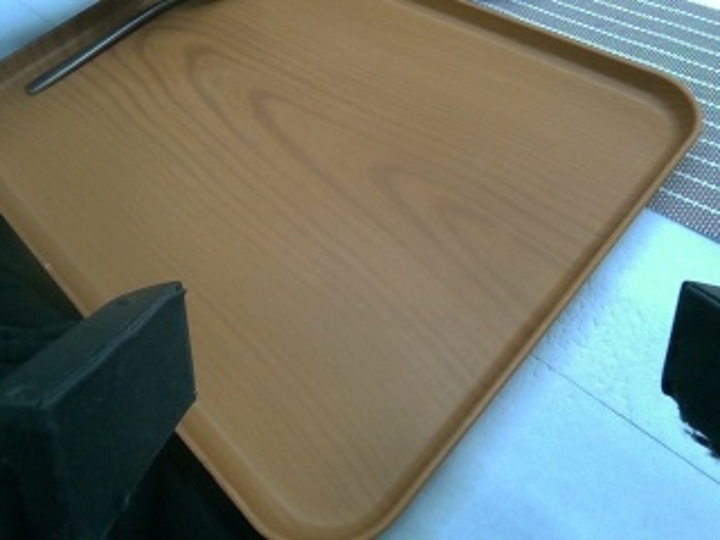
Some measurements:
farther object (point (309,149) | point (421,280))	point (309,149)
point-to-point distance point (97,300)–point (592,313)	8.5 in
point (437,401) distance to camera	7.1 in
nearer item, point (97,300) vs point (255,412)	point (255,412)
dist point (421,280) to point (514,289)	1.5 in
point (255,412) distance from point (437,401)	2.7 in
